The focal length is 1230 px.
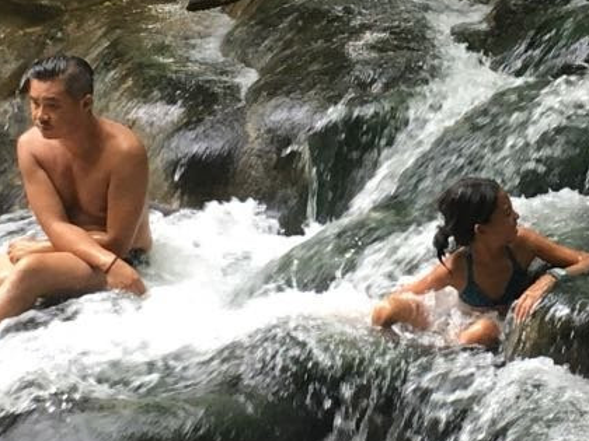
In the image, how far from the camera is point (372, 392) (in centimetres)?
383

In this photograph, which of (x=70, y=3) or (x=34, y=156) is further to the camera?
(x=70, y=3)

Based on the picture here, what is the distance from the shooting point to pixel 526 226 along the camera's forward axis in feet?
15.2

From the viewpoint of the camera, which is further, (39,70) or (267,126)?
(267,126)

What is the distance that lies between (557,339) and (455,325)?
0.42 metres

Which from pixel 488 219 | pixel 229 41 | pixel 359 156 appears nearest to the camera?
pixel 488 219

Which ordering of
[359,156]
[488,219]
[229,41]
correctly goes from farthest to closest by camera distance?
1. [229,41]
2. [359,156]
3. [488,219]

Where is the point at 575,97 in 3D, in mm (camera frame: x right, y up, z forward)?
(1238, 541, 5337)

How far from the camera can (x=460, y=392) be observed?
144 inches

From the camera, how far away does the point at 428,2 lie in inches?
279

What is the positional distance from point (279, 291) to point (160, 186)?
1.50 meters

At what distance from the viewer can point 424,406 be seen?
371cm

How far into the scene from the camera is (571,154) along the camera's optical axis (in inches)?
201

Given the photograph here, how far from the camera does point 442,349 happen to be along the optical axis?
3.92 m

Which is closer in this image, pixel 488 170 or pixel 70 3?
pixel 488 170

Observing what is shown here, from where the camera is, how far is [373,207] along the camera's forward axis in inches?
212

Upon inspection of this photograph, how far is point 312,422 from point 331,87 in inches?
98.9

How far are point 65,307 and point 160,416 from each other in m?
0.95

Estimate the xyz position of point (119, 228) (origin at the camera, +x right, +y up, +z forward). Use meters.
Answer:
(-0.65, -0.03, 4.76)

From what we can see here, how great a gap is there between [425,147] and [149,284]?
1.48 m

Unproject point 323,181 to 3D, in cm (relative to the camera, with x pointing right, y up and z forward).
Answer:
(13, 18, 573)

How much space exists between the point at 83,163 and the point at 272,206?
1.32 m

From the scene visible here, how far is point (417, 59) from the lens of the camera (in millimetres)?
6125
